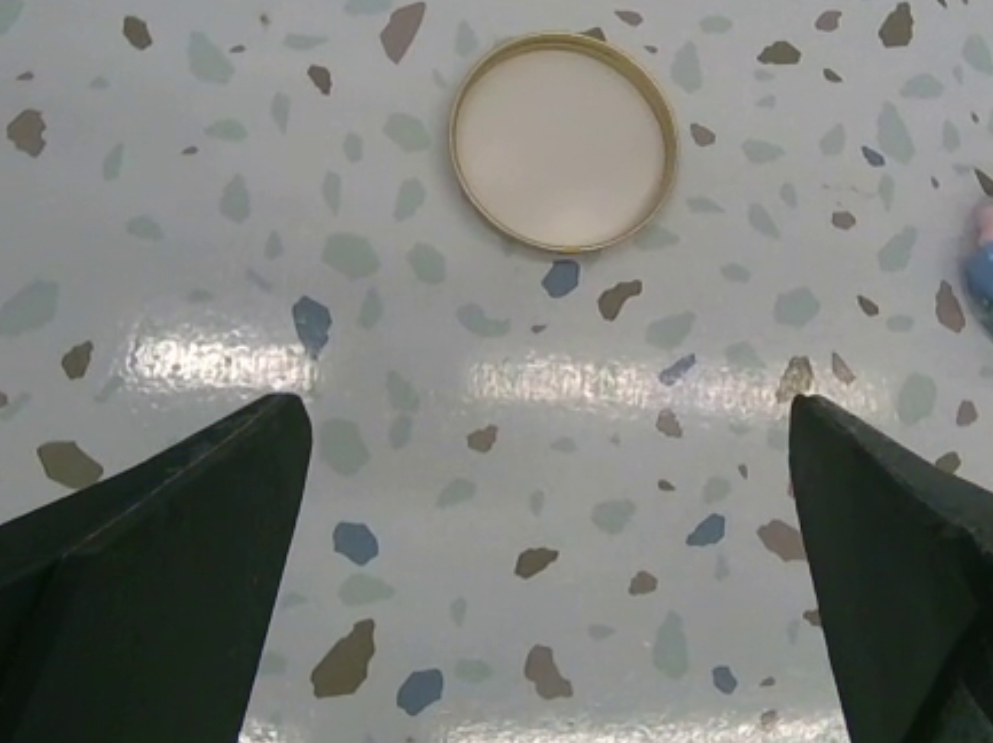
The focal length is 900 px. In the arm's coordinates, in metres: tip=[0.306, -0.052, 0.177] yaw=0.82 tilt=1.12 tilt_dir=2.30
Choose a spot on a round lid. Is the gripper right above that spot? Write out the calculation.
Round lid: pixel (563, 134)
Where the gripper would land: (478, 467)
Gap right in the image ≈ 0.028 m
Gap up in the image ≈ 0.123 m
Image right, in the arm's axes = (cos(yaw), sin(yaw)) = (cos(0.82), sin(0.82)) = (0.682, 0.731)
Image up, in the arm's axes = (-sin(yaw), cos(yaw)) = (-0.731, 0.682)
Move = gap right × image right + gap up × image up = 0.028 × (0.682, 0.731) + 0.123 × (-0.731, 0.682) = (-0.071, 0.104) m
Goal = tip + move = (0.306, -0.052) + (-0.071, 0.104) = (0.235, 0.052) m
Length of the move = √((-0.071)² + 0.104²) = 0.126 m
Lined up (within 0.02 m)? 0.126 ≥ 0.02, so no
